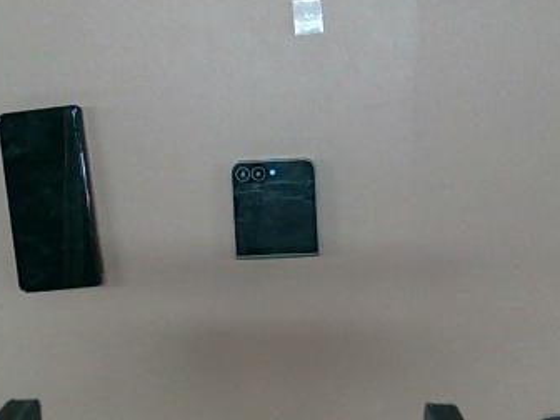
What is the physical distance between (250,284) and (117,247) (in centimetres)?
12.1

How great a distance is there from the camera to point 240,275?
1.865 feet

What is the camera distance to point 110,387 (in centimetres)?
58.5

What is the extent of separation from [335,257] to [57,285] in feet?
0.800

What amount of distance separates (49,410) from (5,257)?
144mm

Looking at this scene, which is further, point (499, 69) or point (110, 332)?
point (110, 332)

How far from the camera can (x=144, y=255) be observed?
22.35 inches

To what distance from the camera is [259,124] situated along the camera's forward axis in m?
0.549

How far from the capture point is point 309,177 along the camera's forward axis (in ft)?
1.810

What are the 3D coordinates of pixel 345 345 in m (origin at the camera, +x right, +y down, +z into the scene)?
(0.058, 0.119, 0.575)

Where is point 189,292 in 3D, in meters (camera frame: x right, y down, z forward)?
(-0.080, 0.072, 0.571)

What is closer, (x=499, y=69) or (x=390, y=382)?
(x=499, y=69)

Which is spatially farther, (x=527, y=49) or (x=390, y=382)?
(x=390, y=382)

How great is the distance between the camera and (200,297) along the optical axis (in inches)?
22.51

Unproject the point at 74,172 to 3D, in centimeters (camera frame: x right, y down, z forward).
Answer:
(-17.7, -3.2, 55.2)

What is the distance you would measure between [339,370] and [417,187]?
175 millimetres

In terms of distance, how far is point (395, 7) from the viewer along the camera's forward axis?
532 mm

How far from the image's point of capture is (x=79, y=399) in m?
0.587

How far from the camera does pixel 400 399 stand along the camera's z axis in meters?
0.581

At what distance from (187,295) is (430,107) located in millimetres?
266

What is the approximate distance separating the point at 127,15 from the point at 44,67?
0.085m
